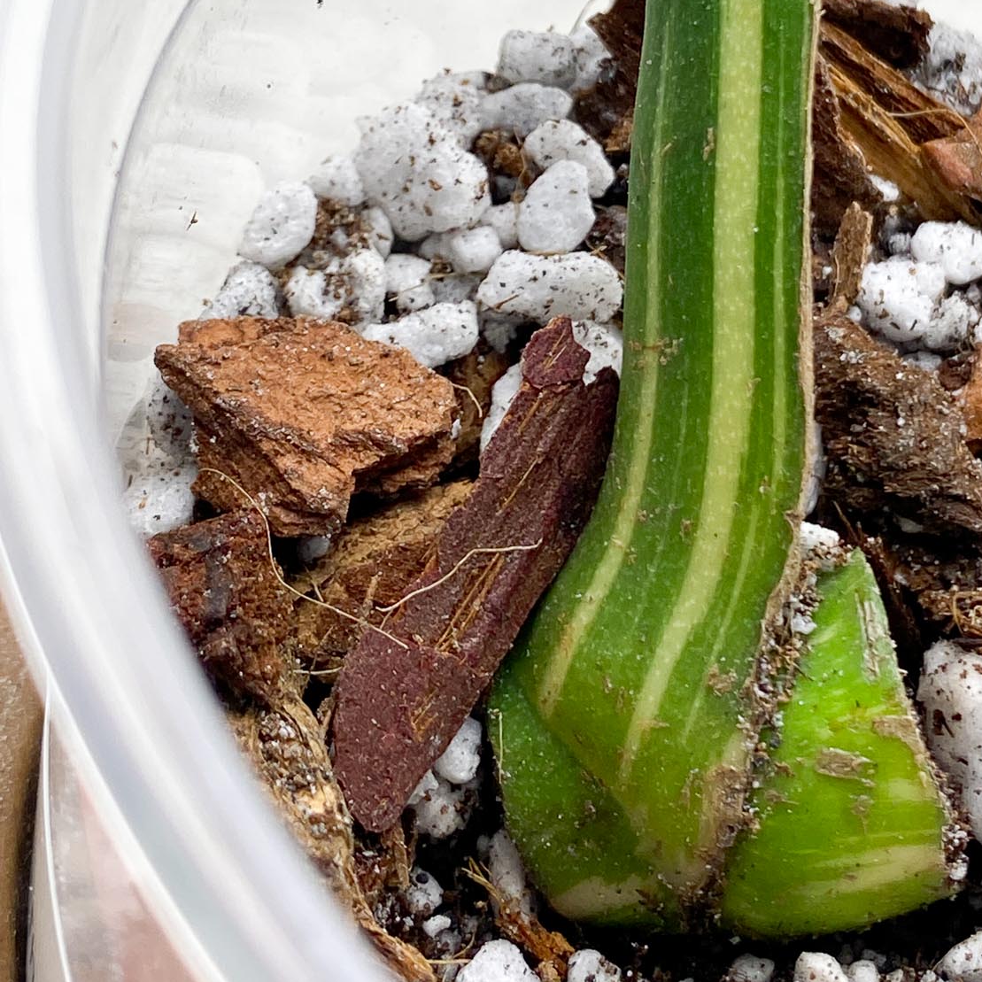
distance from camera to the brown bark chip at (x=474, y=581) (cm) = 15.5
